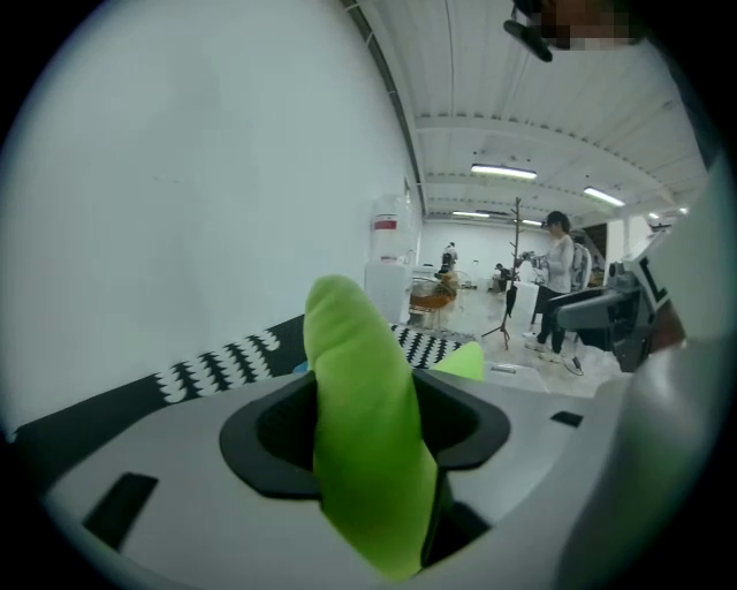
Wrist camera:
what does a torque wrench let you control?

How tightly a fastener is turned.

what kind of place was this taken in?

A large white indoor workspace with people and equipment in the background.

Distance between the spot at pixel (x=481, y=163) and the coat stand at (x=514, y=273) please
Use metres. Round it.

2.5 m

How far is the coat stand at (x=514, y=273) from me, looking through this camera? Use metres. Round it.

1.7 m

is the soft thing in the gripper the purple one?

No, it's green.

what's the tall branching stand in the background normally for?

It's normally used for hanging up coats and bags.

